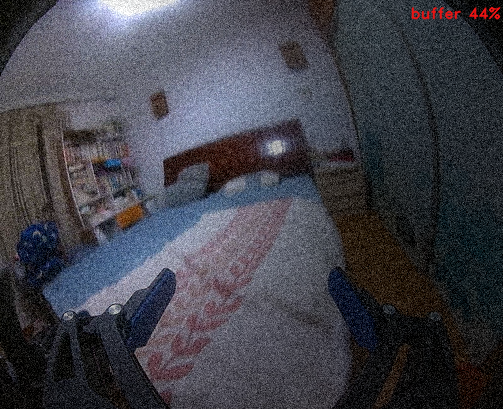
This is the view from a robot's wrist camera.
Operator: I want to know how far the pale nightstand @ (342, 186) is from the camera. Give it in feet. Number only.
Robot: 5.6
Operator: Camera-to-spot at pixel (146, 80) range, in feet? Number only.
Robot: 6.9
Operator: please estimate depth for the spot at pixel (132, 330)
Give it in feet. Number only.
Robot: 0.2
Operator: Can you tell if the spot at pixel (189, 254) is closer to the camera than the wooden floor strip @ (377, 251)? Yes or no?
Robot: yes
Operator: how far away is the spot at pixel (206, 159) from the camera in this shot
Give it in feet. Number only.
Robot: 7.3
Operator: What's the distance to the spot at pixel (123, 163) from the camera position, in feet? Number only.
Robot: 7.5
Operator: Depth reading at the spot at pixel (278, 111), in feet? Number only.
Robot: 6.4
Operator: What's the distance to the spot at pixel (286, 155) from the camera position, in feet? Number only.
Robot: 6.4
